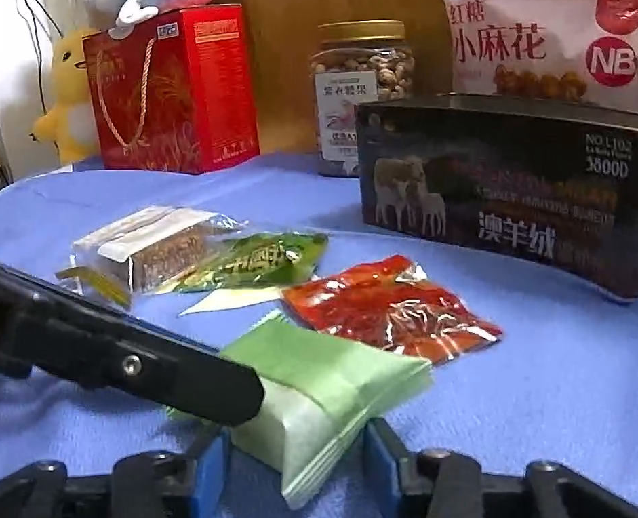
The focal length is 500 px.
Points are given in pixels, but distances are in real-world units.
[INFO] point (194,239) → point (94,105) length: 43 cm
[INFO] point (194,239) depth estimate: 31 cm
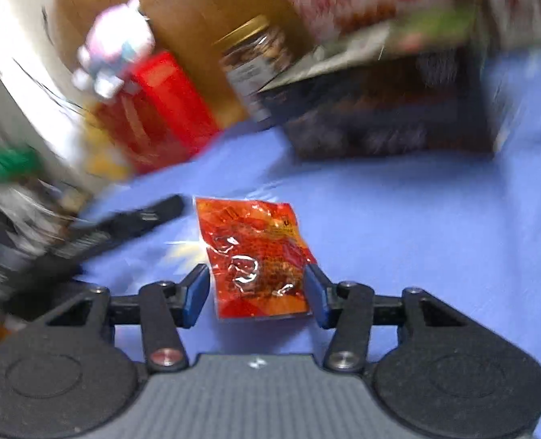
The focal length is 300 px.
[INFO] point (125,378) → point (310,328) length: 12 cm
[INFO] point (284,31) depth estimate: 40 cm
